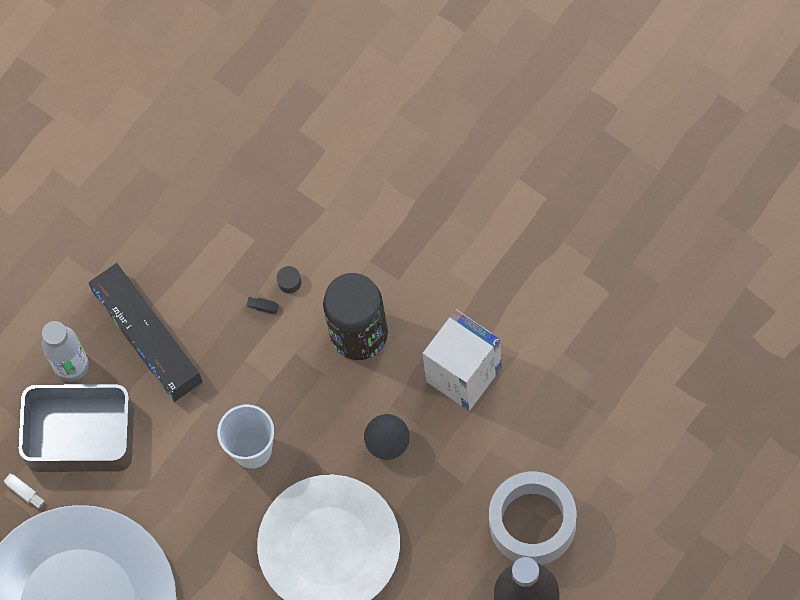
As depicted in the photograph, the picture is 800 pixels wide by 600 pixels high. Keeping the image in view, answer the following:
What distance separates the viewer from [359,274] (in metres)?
3.564

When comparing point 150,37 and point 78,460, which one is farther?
point 150,37

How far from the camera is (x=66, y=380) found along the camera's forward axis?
12.085ft

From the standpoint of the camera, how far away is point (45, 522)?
3613mm

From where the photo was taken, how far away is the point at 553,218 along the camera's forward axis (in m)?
3.724

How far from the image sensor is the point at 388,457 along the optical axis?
3599mm

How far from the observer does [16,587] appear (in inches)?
141.63

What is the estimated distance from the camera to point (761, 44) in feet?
12.421

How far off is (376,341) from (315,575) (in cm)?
29.9

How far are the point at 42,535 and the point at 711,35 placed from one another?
1073 millimetres

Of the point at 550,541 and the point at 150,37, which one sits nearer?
the point at 550,541

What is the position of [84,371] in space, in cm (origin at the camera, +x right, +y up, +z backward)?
(-39.7, -9.0, -368.1)

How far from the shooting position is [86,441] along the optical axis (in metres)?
3.657

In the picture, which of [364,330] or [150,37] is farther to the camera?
[150,37]

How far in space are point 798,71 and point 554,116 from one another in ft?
1.051

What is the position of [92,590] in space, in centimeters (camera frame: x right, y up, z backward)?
(-37.8, -35.7, -359.4)

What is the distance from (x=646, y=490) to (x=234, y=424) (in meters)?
0.515
